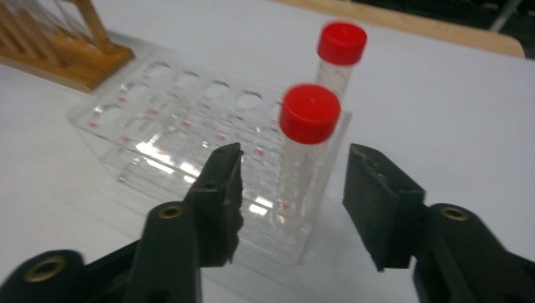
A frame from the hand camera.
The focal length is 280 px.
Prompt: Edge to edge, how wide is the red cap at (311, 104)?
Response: approximately 1.9 cm

